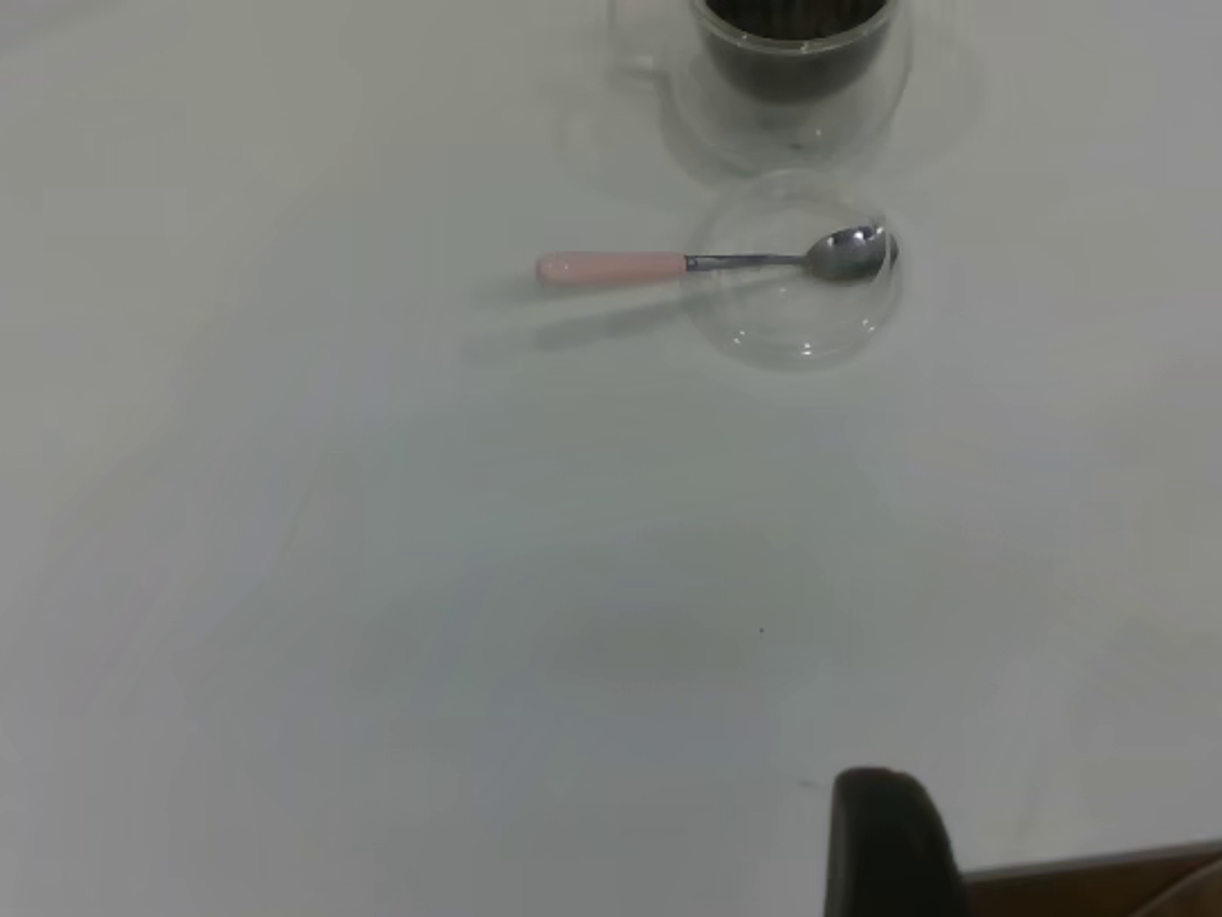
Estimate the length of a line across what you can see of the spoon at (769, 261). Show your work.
Physical size ≈ 14.1 cm
Opposite edges: (546, 284), (897, 248)
Apparent size = √((897 - 546)² + (284 - 248)²) = 353 px
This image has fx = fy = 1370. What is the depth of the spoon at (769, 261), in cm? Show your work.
Depth = focal length × physical size / apparent size = 1370 × 14.1 / 353 = 54.7 cm
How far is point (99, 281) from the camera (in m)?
0.578
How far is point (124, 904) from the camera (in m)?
0.461
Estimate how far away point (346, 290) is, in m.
0.569
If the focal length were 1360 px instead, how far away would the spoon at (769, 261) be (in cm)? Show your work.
Depth = focal length × physical size / apparent size = 1360 × 14.1 / 353 = 54.3 cm
